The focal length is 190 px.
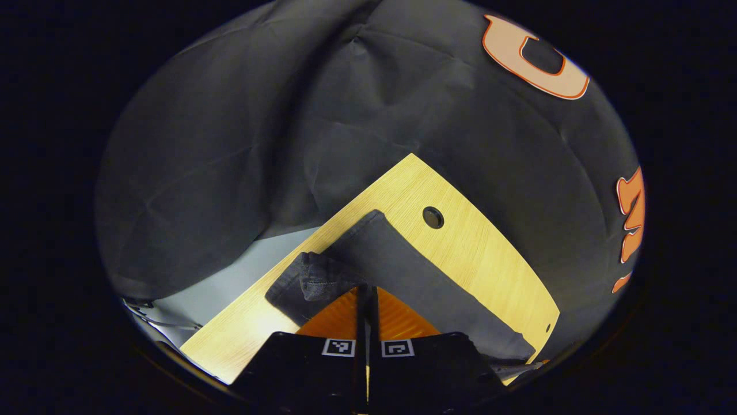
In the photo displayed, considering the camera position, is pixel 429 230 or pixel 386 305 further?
pixel 429 230

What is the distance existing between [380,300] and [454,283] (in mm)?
284

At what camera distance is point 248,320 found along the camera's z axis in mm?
189

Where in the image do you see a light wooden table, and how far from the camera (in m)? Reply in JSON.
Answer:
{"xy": [478, 253], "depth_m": 0.389}

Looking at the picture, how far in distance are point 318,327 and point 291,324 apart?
0.198 meters

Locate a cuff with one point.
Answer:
[308, 279]

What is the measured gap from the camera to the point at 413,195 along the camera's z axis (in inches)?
15.96

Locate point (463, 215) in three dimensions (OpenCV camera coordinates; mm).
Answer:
(249, 17, 429)

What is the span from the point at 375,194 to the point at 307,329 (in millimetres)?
324

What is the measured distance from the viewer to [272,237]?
0.974 m

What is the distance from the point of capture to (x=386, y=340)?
0.064 m

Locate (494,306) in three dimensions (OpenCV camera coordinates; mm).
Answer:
(331, 284, 328)

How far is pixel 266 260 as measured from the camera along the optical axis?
91.1cm

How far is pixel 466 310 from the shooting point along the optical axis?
0.291m

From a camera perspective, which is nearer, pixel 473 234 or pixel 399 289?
pixel 399 289

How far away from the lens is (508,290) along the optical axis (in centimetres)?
36.7

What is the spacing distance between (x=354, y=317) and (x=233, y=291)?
1120 mm

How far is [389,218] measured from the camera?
0.359m

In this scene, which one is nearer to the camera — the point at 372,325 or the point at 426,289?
the point at 372,325
